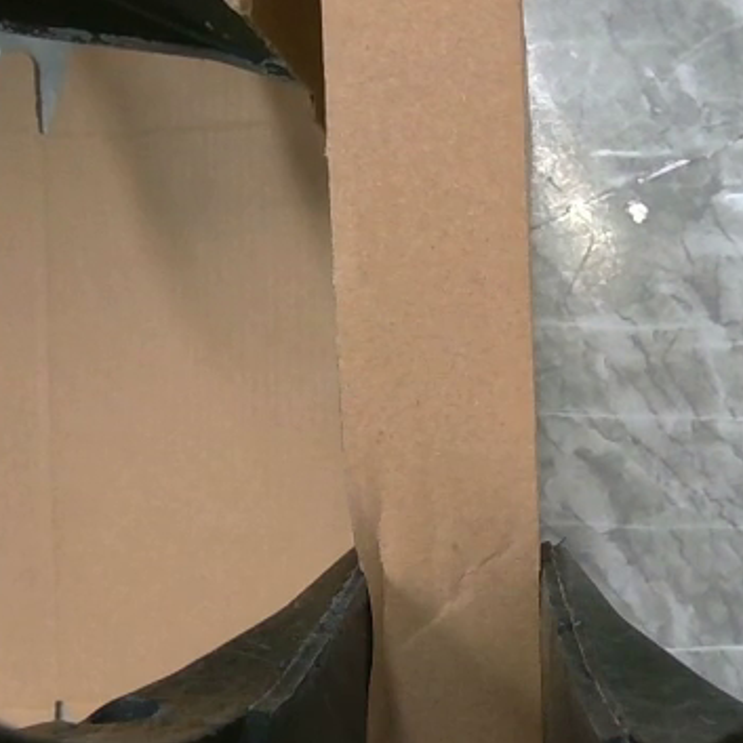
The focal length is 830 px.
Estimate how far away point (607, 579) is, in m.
0.267
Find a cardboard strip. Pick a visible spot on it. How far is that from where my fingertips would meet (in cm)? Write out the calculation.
Where the fingertips would meet: pixel (459, 563), depth ≈ 14.9 cm
Cardboard strip: pixel (424, 38), depth ≈ 12.0 cm
Forward = object depth - fingertip depth = 12.0 - 14.9 = -2.9 cm
Right of the fingertips ≈ -0.4 cm
Down from the fingertips ≈ -8.0 cm
Straight-line distance = sqrt(forward^2 + right^2 + down^2) = sqrt((-2.9)^2 + (-0.4)^2 + (-8.0)^2) = 8.5 cm
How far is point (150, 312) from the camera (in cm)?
26.9
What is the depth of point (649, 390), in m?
0.262
